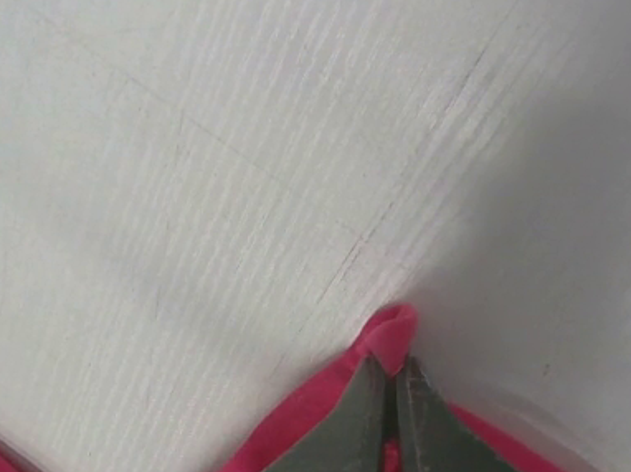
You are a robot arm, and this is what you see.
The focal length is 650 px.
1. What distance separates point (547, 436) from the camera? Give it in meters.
0.139
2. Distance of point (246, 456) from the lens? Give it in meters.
0.171
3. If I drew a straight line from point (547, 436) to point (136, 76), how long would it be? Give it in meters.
0.126
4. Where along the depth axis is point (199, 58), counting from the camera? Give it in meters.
0.151
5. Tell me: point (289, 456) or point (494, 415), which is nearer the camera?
point (289, 456)
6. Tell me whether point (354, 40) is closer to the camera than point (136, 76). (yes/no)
Yes.
